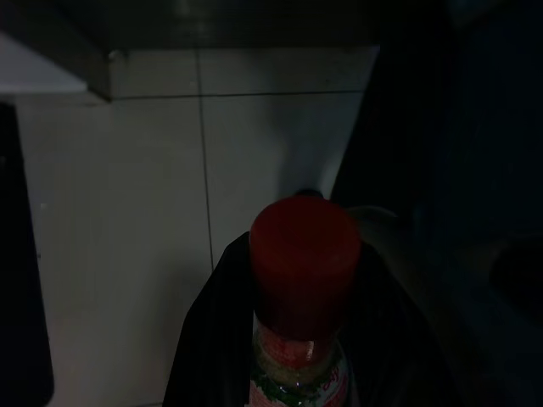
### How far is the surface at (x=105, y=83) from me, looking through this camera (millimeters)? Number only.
591

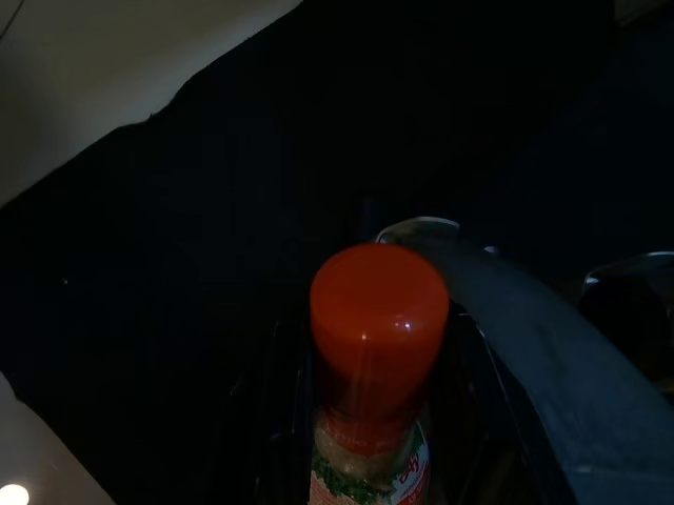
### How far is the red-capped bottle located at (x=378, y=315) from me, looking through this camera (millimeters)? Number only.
73

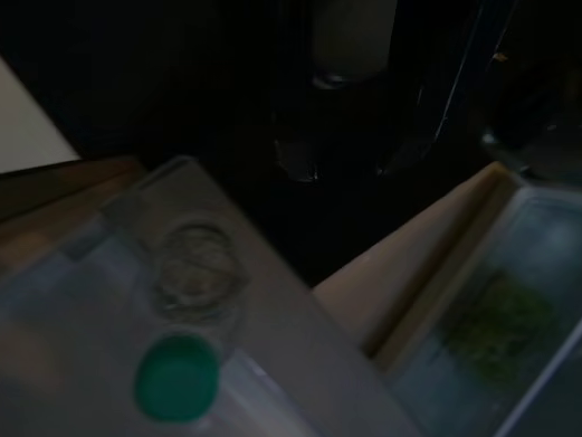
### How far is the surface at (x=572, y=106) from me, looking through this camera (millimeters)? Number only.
325

